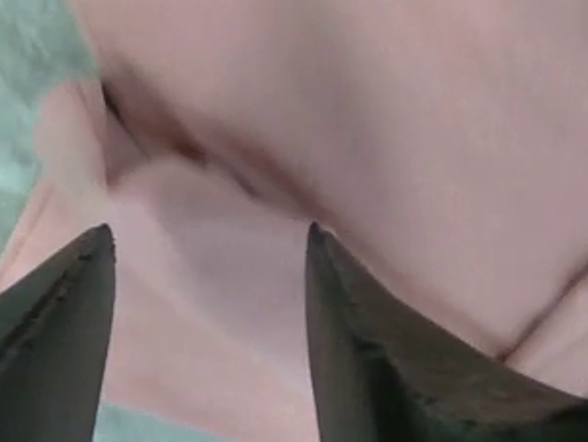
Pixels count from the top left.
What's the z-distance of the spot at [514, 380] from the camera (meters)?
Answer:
Roughly 0.081 meters.
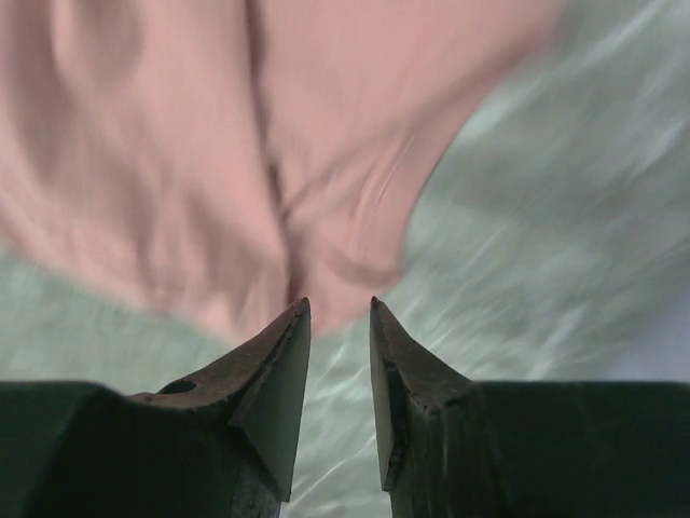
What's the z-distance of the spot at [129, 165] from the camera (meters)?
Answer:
Roughly 0.211 meters.
